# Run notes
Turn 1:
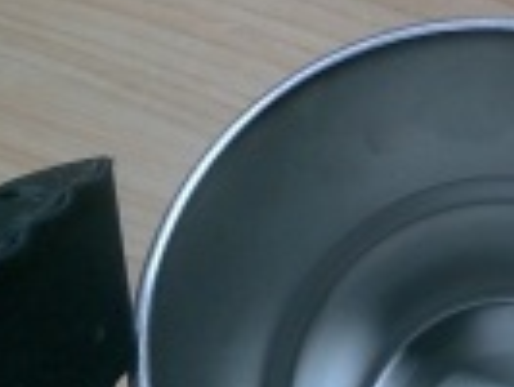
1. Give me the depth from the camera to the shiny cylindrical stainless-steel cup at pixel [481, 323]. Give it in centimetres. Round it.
15cm.
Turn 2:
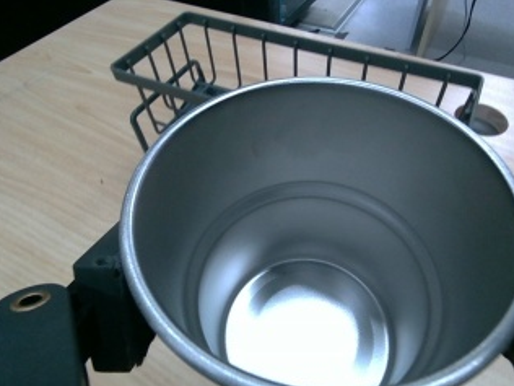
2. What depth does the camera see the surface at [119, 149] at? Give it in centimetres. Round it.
It's 35cm away.
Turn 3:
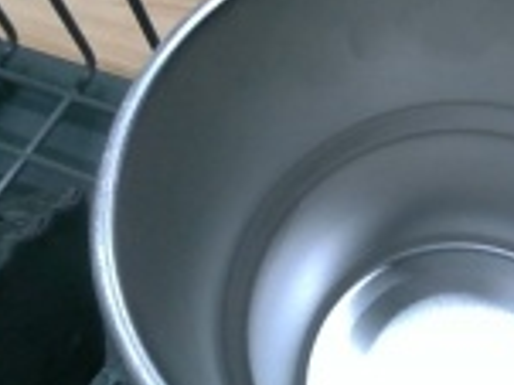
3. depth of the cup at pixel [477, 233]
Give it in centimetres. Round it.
About 12cm.
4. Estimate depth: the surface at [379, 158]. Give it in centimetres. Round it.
Somewhere near 12cm.
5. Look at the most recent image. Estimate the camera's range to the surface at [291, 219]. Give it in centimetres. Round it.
Roughly 12cm from the viewpoint.
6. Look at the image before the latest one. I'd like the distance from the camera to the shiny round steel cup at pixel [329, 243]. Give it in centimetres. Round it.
Roughly 11cm.
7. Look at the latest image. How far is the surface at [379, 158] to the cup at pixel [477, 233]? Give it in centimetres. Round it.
roughly 2cm
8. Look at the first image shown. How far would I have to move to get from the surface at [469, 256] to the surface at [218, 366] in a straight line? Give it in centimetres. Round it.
Straight line: 5cm.
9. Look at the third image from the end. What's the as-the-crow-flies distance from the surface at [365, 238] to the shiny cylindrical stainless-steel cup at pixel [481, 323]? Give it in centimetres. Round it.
~3cm
